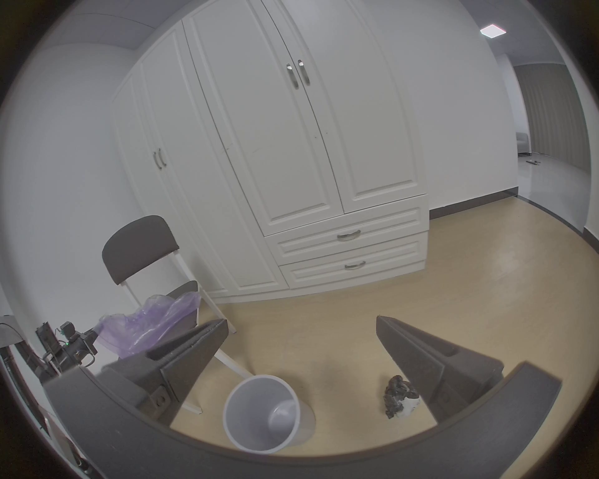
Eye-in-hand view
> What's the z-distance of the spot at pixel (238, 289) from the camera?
The spot at pixel (238, 289) sits about 1015mm away.
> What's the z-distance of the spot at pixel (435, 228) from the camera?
The spot at pixel (435, 228) sits about 1032mm away.
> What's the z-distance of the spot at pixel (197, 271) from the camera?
The spot at pixel (197, 271) sits about 995mm away.
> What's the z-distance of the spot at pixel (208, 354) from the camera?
The spot at pixel (208, 354) sits about 63mm away.
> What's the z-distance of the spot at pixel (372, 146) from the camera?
The spot at pixel (372, 146) sits about 547mm away.
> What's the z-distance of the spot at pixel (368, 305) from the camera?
The spot at pixel (368, 305) sits about 742mm away.
